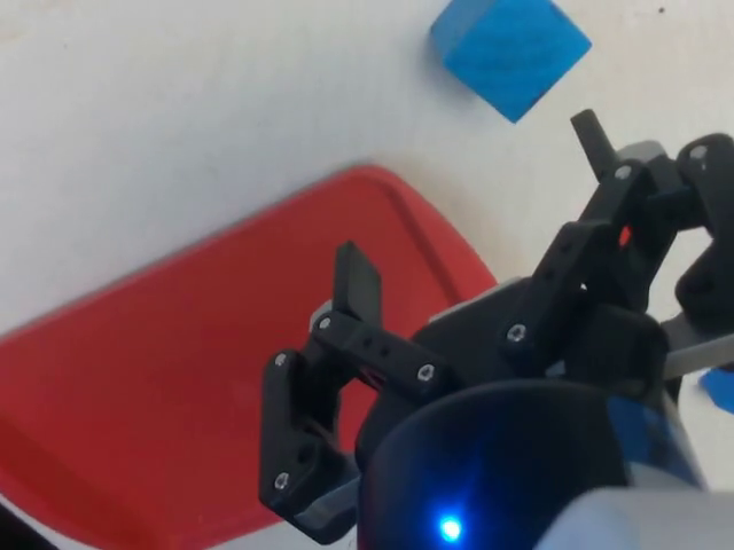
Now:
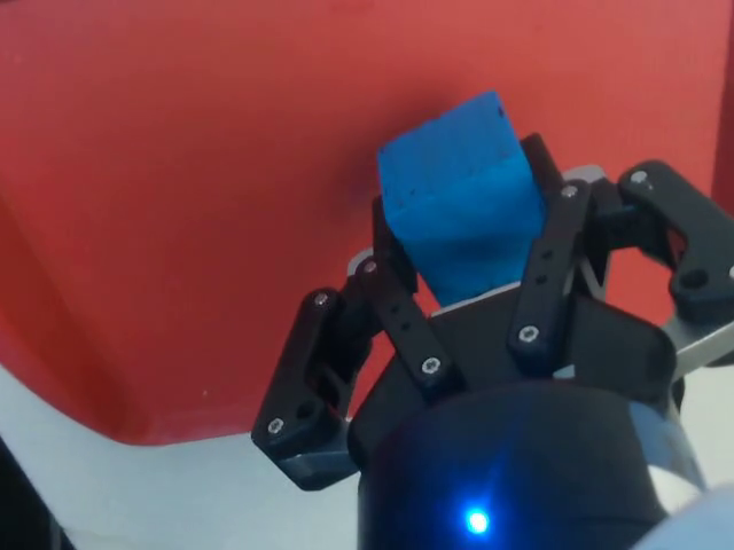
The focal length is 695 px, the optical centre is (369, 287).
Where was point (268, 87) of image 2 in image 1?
[147, 346]
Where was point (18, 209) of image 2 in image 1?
[29, 444]
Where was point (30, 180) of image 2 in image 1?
[30, 427]
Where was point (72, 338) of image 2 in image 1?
[88, 508]
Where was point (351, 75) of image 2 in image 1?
[193, 327]
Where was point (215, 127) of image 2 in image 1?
[125, 373]
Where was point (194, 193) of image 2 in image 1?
[129, 409]
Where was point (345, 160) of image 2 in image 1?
[213, 369]
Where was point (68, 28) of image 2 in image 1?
[21, 348]
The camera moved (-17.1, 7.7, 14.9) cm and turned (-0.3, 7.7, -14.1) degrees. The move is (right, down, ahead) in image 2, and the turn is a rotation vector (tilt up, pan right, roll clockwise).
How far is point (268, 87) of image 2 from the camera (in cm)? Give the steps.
Same point in image 1: (147, 346)
Lens distortion: small
With the camera's turn undone = (147, 346) rotated by (0.3, -7.7, 14.1) degrees = (32, 275)
Parallax in x = 32 - 268 = -236 px
Pixels from centre = 32 - 369 = -337 px
Depth = (focal length · move right - pixels from centre · move ahead) / parallax = (695 · (-17.1) - (-337) · 14.9) / (-236) = (-11884.5 - (-5021.3)) / (-236) = -6863.2 / (-236) = 29.1 cm
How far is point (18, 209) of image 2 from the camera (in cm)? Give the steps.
Same point in image 1: (29, 444)
Lens distortion: small
With the camera's turn undone = (29, 444) rotated by (0.3, -7.7, 14.1) degrees = (-126, 346)
Parallax in x = -126 - 18 = -144 px
Pixels from centre = -126 - 369 = -495 px
Depth = (focal length · move right - pixels from centre · move ahead) / parallax = (695 · (-17.1) - (-495) · 14.9) / (-144) = (-11884.5 - (-7375.5)) / (-144) = -4509 / (-144) = 31.3 cm
